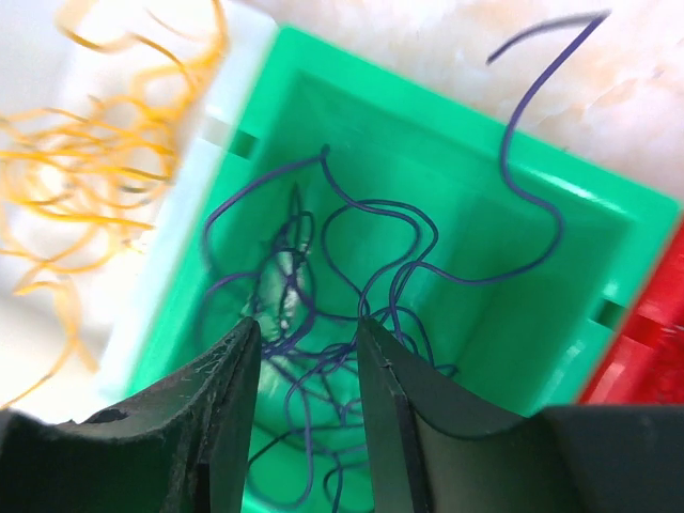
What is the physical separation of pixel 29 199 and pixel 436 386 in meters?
0.215

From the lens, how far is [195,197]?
5.31 inches

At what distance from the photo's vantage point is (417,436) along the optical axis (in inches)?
2.19

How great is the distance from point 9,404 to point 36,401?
0.66 inches

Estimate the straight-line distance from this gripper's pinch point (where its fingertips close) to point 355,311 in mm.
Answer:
67

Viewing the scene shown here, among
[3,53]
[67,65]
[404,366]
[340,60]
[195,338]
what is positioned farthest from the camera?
[67,65]

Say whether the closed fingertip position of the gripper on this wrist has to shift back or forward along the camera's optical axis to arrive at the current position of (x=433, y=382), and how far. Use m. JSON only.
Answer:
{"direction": "back", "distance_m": 0.057}

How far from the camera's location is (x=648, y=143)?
0.200 metres

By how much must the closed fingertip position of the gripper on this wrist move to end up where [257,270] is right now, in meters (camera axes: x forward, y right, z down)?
(0.053, -0.027, -0.015)

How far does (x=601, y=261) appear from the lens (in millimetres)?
131

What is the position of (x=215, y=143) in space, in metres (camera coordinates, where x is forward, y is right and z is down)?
(0.133, -0.037, -0.033)

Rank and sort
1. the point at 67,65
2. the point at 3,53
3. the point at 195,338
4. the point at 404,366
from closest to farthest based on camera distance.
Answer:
the point at 404,366, the point at 195,338, the point at 3,53, the point at 67,65

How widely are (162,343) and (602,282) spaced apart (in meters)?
0.129

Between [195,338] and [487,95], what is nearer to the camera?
[195,338]

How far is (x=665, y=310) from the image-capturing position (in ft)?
0.422

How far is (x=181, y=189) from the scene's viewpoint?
136 millimetres

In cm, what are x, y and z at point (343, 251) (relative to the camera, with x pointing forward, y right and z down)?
(21.0, 0.0, -0.2)

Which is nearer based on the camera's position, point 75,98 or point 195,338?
point 195,338

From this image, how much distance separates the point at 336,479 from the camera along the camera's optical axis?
0.691 feet

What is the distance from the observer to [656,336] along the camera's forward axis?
12.9 centimetres

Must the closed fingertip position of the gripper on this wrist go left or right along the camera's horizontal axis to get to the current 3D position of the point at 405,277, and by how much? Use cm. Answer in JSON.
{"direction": "right", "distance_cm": 3.9}

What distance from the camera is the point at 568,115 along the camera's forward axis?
0.201 meters

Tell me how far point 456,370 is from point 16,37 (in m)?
0.232

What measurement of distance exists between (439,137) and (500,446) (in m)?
0.107

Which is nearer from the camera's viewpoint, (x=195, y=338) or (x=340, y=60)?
(x=340, y=60)

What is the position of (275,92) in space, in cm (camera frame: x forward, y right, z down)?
(13.0, -1.9, -4.6)

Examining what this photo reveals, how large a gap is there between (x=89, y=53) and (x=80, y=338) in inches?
5.40
